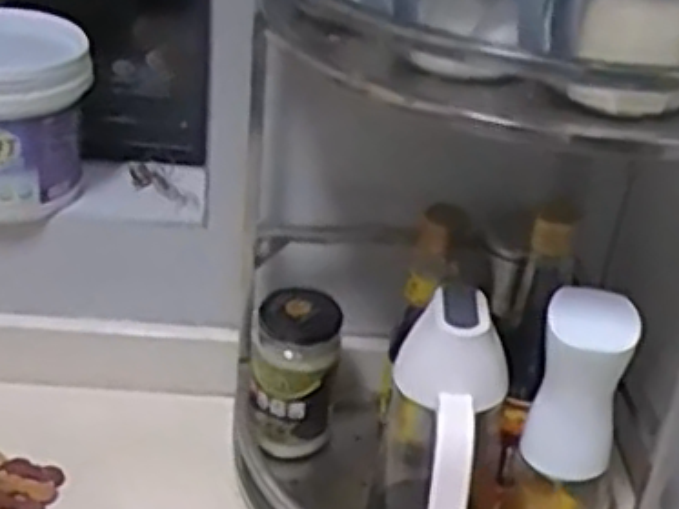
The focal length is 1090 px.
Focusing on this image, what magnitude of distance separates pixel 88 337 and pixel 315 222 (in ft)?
0.678

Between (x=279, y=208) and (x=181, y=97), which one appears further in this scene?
(x=181, y=97)

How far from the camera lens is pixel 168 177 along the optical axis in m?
0.869

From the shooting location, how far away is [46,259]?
82.7 centimetres

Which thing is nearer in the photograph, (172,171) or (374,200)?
(374,200)

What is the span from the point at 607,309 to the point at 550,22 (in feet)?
0.542

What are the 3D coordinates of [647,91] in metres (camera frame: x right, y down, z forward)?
(0.147, -0.078, 0.521)

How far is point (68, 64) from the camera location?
760mm

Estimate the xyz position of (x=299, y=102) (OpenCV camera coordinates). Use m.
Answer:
(-0.027, -0.102, 0.729)

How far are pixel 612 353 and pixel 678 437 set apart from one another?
0.206ft

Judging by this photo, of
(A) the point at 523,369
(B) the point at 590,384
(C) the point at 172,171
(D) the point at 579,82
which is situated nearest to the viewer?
(D) the point at 579,82

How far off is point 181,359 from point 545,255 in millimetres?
326

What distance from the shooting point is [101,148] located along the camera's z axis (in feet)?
2.939

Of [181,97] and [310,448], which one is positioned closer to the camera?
[310,448]

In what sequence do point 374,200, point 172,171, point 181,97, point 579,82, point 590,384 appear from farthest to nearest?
point 181,97
point 172,171
point 374,200
point 590,384
point 579,82

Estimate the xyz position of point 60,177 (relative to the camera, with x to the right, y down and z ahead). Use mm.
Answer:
(-196, -54, 766)

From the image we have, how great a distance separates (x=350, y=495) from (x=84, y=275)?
0.874 ft

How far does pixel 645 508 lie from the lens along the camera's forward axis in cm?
61.9

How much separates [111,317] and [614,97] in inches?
18.58

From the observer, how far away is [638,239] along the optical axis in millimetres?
796

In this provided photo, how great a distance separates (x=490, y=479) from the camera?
679 millimetres

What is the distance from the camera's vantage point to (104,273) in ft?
2.777

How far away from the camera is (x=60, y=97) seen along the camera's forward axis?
2.482ft
